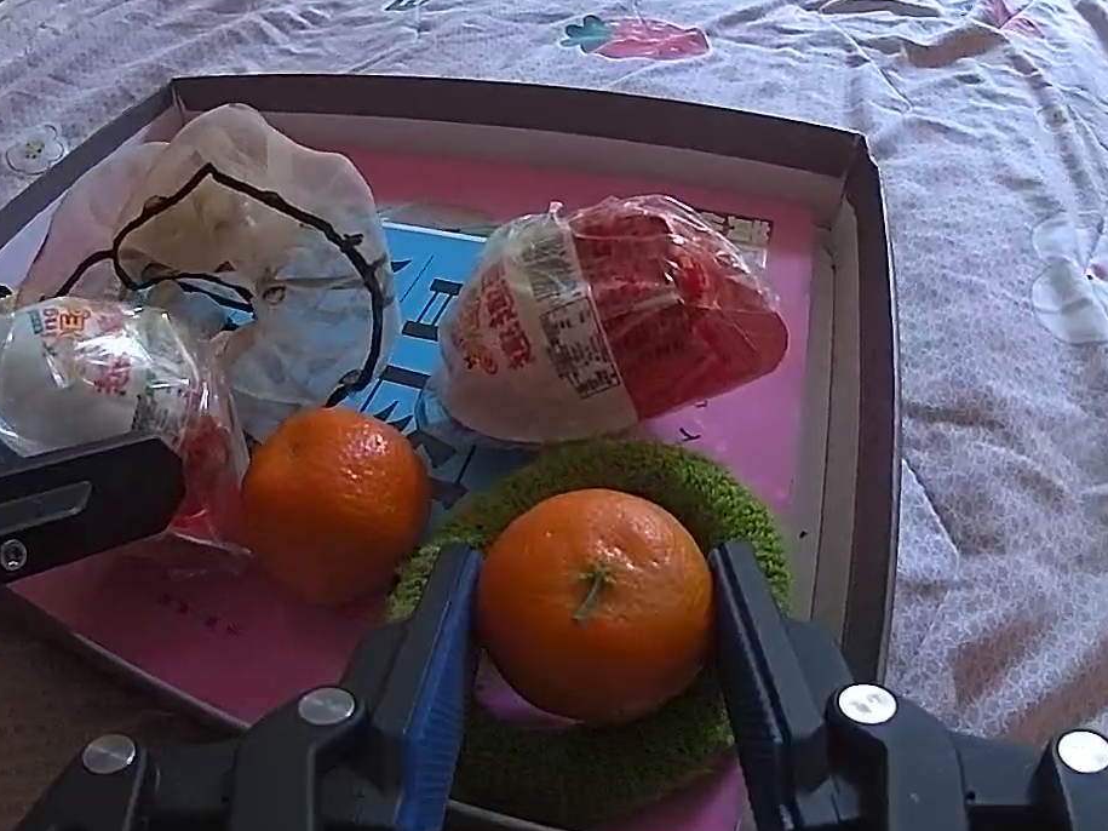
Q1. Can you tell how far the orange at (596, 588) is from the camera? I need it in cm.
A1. Maybe 10.2 centimeters.

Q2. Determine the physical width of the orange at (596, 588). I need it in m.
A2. 0.035 meters, roughly.

